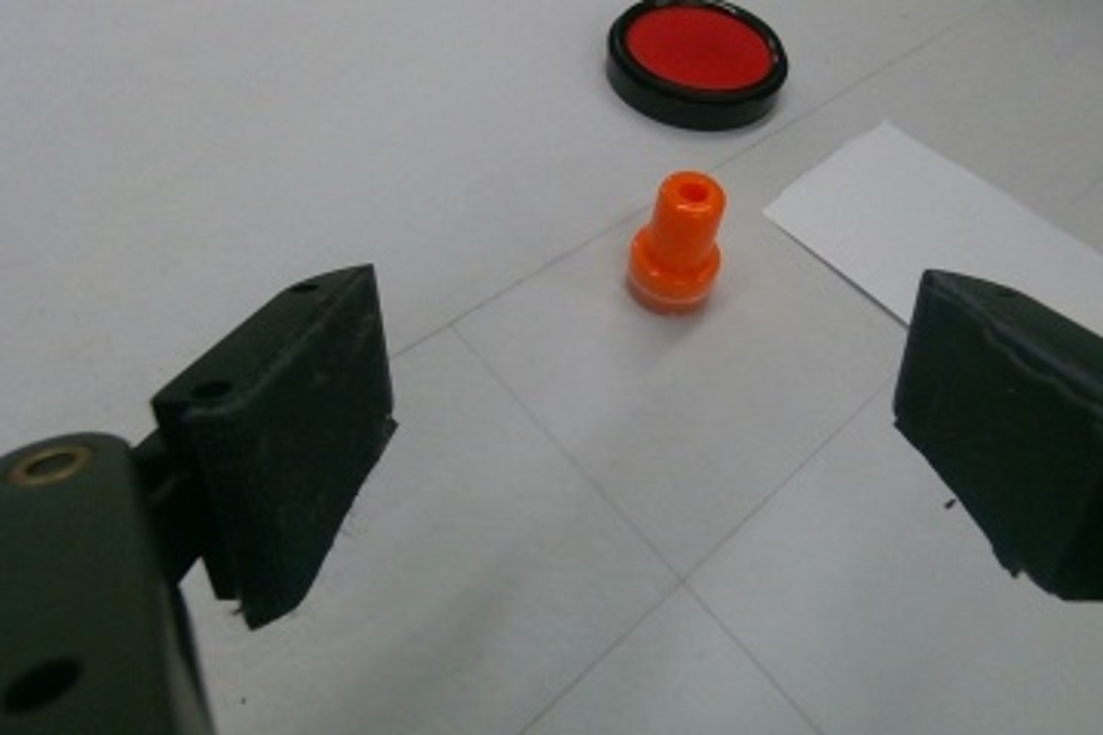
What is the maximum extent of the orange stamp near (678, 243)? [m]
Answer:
0.039 m.
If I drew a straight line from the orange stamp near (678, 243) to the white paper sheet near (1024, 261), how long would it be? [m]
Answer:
0.128 m.
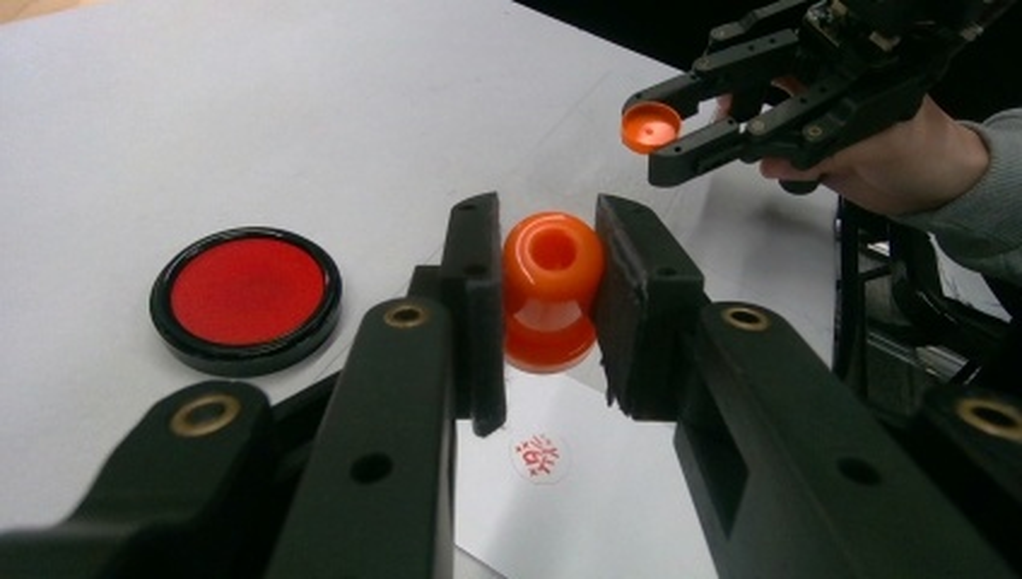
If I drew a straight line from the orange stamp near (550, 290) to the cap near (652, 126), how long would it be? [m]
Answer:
0.165 m.
